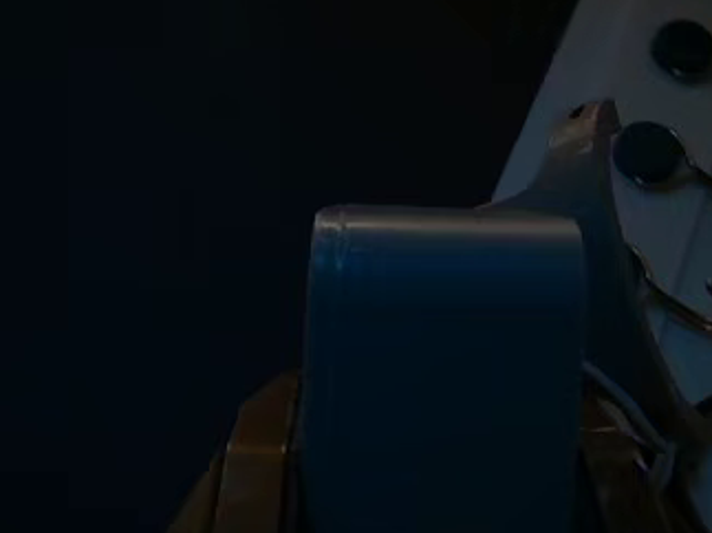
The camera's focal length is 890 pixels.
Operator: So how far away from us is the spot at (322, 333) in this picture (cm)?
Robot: roughly 7.9 centimeters
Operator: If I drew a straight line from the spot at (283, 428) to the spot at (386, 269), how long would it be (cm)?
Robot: roughly 1.9 centimeters
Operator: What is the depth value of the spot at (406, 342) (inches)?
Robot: roughly 3.1 inches
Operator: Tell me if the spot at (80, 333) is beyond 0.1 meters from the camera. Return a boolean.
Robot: true
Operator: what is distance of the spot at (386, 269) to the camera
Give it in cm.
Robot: roughly 7.9 centimeters
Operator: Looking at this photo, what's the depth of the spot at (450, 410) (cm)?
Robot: roughly 7.9 centimeters
